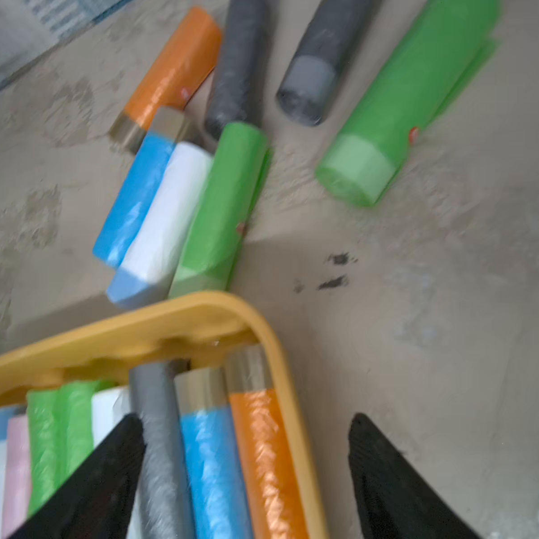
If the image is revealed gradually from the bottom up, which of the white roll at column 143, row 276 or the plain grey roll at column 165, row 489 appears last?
The white roll.

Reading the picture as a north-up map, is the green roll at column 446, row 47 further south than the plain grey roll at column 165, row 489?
No.

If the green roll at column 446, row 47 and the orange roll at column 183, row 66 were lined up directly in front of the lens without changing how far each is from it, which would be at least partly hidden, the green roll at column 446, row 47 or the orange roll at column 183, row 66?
The orange roll.

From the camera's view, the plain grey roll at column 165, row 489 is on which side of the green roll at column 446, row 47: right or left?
Left.

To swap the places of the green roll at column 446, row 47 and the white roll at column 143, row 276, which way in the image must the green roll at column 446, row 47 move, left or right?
Left.

